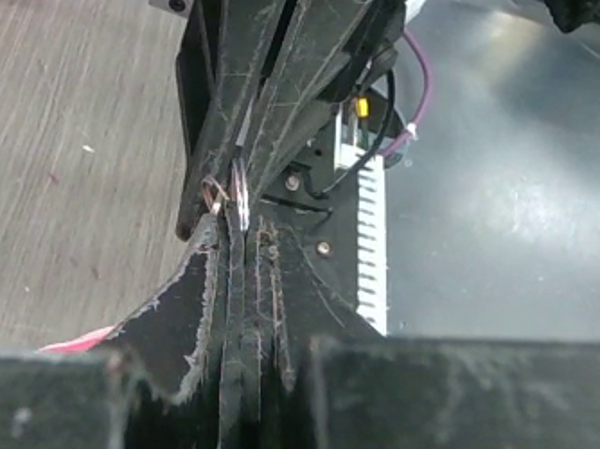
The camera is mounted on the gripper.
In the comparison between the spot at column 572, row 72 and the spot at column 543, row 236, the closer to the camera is the spot at column 543, row 236.
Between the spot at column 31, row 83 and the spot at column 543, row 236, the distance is 17 inches.
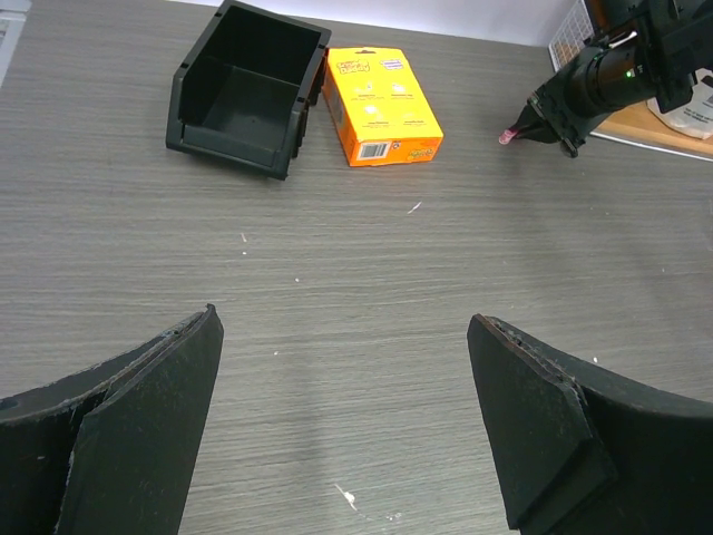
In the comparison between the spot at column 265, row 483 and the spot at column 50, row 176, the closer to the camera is the spot at column 265, row 483.
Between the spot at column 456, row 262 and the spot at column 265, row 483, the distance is 11 inches.
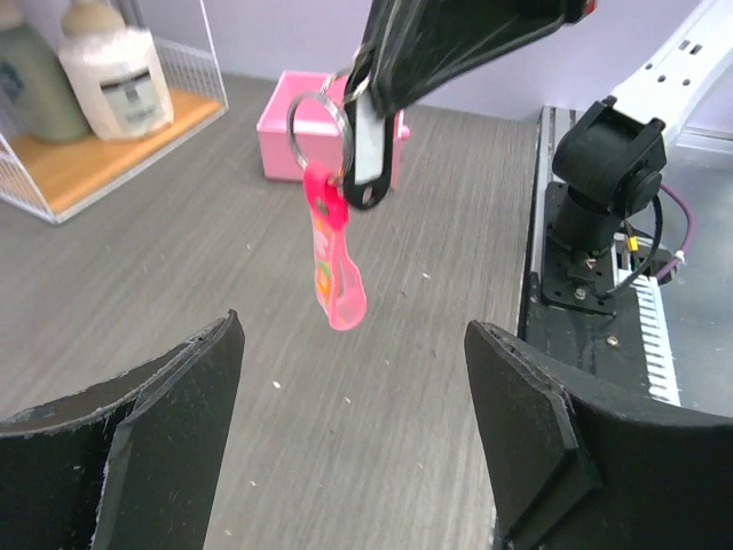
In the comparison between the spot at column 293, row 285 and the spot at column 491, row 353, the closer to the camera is the spot at column 491, row 353.
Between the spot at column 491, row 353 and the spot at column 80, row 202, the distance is 22 inches.
